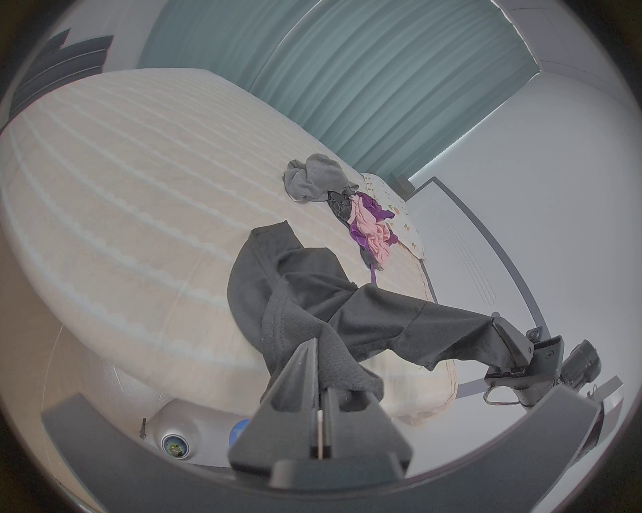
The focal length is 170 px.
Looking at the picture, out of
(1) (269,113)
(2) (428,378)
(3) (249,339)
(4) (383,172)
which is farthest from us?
(4) (383,172)

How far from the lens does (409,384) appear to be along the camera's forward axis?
0.367 m

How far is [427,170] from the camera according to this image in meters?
1.383

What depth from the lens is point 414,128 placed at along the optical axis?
122.8cm

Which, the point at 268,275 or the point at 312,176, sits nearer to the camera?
the point at 268,275

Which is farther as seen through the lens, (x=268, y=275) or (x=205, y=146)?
(x=205, y=146)

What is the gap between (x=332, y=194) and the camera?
60.2 centimetres

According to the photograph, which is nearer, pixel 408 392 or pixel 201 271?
pixel 201 271

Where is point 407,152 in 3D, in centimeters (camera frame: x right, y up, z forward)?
(84.5, 101.1, 142.0)

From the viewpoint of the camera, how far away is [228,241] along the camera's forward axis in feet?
0.916

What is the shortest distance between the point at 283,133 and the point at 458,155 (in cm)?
144.7

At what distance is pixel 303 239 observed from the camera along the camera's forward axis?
41.2 centimetres

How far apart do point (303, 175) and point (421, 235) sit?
0.977 meters

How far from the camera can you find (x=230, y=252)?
27.0 cm

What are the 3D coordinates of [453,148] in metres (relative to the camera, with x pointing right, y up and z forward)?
(1.234, 0.999, 1.186)

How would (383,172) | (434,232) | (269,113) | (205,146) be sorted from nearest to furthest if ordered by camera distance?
(205,146) < (269,113) < (434,232) < (383,172)

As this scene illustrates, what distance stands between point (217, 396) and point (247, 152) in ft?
1.920

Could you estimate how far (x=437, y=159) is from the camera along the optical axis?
1318 mm

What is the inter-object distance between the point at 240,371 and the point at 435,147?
2060 mm

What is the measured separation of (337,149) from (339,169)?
3.900ft

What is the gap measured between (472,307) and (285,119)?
1510 mm

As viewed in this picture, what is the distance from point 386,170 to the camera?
160.1 cm

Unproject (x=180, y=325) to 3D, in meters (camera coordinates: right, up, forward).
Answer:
(-0.175, -0.087, 0.171)
